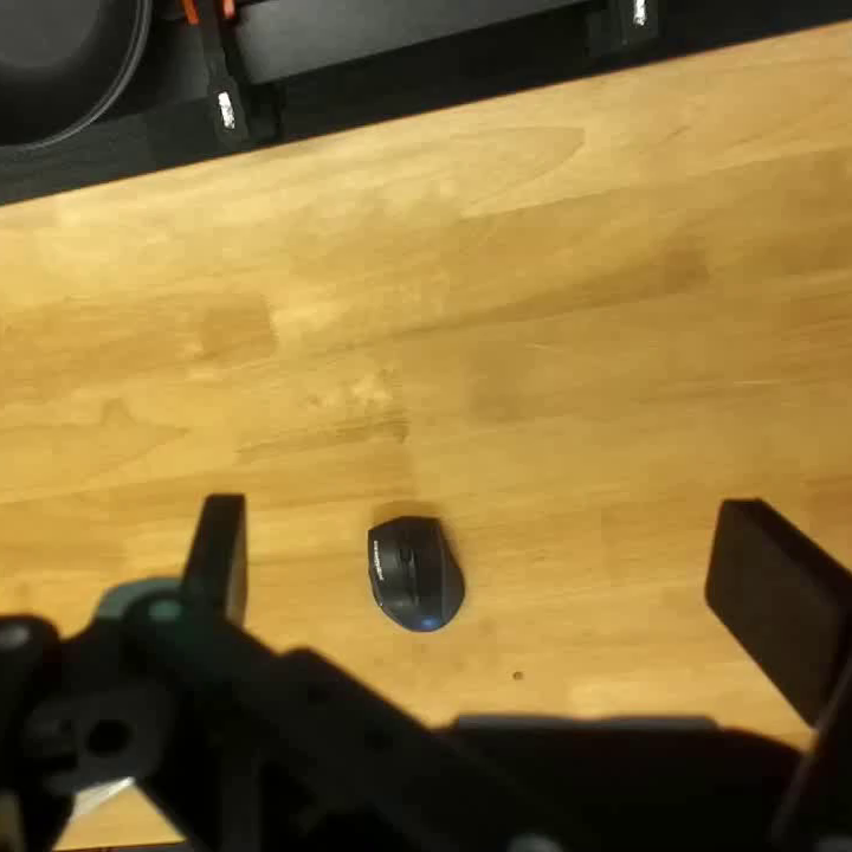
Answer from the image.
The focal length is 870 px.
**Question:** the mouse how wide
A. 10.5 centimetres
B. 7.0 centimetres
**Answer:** B.

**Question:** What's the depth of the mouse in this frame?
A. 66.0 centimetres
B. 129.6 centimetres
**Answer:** A.

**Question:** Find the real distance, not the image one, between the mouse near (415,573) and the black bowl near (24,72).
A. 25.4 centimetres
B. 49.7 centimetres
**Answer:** B.

